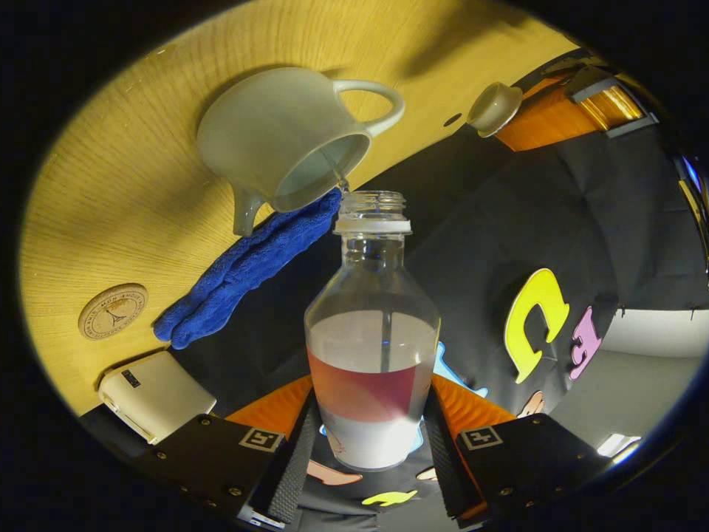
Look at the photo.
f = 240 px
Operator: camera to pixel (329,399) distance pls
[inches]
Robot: ~3.4 inches.
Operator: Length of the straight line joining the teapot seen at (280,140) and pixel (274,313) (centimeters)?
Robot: ~37.7 centimeters.
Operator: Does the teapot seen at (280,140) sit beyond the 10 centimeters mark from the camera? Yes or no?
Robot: No.
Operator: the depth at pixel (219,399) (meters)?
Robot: ~0.366 meters.
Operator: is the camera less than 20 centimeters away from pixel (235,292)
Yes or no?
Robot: No.
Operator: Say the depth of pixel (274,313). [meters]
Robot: ~0.399 meters.
